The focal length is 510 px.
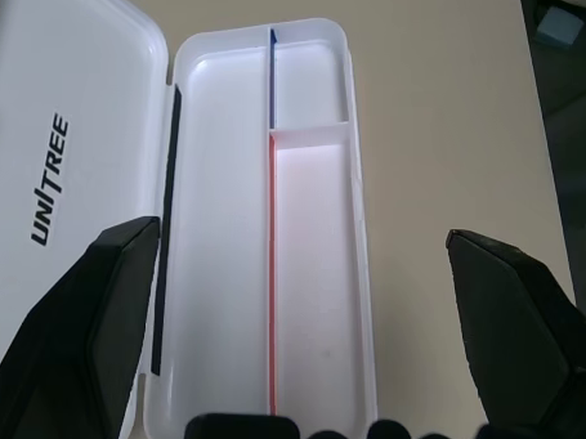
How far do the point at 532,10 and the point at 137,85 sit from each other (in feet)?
3.927

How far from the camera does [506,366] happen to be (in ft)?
0.310

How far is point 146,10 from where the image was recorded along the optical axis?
0.283 m

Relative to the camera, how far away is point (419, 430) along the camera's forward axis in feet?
0.606

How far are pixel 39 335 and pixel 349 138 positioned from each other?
0.175m

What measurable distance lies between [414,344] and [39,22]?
19.3 centimetres

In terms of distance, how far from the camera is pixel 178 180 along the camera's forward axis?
232 mm

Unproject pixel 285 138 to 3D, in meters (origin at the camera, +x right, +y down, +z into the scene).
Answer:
(-0.004, -0.037, 0.233)

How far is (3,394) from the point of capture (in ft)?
0.225

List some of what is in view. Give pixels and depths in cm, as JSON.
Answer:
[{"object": "open pencil case", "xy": [219, 234], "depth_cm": 22.1}, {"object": "table", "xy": [424, 66], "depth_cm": 24.4}]

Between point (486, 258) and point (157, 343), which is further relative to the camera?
point (157, 343)

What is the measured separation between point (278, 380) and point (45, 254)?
0.098 meters

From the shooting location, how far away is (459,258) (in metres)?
0.116

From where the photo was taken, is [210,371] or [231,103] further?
[231,103]

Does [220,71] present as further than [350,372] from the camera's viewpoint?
Yes

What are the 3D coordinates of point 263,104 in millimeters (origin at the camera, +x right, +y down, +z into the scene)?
(-14, -55, 244)

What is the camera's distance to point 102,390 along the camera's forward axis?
82 mm

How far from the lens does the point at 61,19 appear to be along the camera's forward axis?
0.671ft
